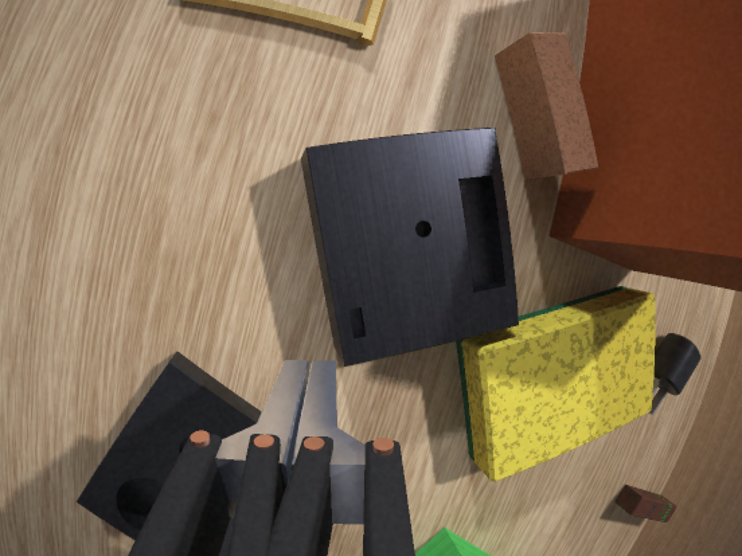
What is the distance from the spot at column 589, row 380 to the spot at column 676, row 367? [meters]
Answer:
0.08 metres
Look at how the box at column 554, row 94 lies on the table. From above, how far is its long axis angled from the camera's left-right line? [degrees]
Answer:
77°
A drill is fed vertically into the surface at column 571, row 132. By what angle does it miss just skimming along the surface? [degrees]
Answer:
90°
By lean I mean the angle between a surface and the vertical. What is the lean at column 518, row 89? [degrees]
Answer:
0°
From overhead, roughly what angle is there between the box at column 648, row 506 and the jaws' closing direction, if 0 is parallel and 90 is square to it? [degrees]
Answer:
26°
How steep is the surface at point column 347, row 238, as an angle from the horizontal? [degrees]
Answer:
0°
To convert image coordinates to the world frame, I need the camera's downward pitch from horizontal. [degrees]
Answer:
75°
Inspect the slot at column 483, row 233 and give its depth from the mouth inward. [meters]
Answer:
0.01 metres
